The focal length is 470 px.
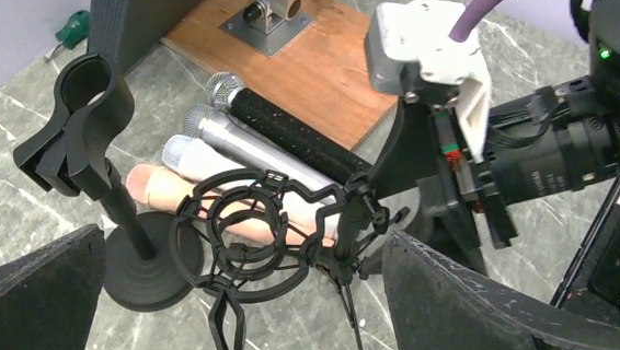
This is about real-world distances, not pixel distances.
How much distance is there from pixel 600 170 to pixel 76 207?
0.497 m

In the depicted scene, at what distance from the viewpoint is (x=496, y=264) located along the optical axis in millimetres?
512

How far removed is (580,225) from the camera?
0.543m

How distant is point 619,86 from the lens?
213 mm

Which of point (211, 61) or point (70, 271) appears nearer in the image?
point (70, 271)

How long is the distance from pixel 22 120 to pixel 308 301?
437mm

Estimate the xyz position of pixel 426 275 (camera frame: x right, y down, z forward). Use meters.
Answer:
(0.027, 0.024, 0.114)

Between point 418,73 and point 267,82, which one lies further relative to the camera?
point 267,82

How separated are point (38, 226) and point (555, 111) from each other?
0.507 m

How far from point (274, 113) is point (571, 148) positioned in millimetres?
360

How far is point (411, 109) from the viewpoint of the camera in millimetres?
292

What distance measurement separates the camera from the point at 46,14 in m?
0.621

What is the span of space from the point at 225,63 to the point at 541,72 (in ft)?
1.397

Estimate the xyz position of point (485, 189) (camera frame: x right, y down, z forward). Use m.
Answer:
(0.086, 0.007, 0.243)

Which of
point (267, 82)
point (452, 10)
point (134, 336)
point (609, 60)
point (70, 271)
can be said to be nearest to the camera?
point (70, 271)

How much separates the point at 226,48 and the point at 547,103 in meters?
0.482

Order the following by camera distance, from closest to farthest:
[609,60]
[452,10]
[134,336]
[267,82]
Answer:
1. [609,60]
2. [452,10]
3. [134,336]
4. [267,82]

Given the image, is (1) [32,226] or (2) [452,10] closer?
(2) [452,10]

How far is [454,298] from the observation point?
9.8 cm

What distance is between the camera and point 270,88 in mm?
615

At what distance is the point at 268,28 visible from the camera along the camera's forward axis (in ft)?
2.127

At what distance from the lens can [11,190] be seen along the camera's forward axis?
1.732ft

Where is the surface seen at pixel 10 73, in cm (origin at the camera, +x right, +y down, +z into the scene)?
(-41.8, -14.2, 61.9)
